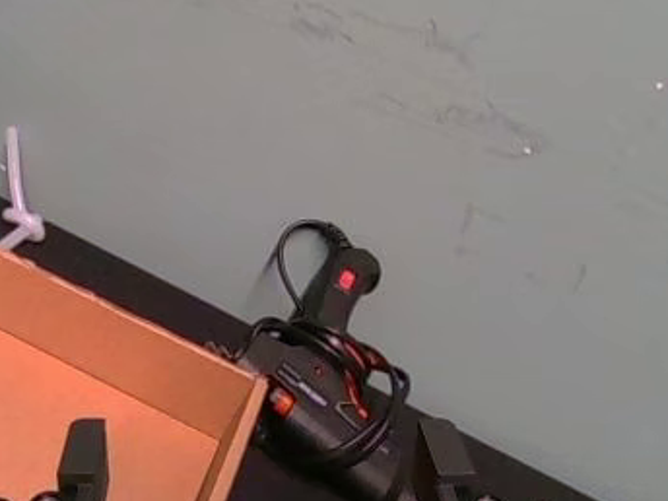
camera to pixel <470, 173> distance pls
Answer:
The depth is 388 millimeters.
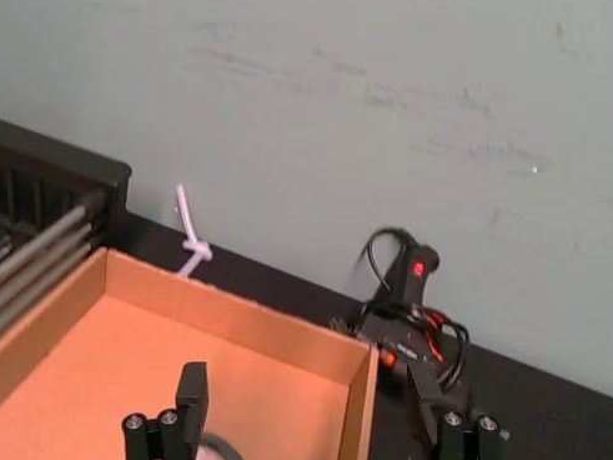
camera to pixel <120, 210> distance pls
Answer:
The depth is 334 millimeters.
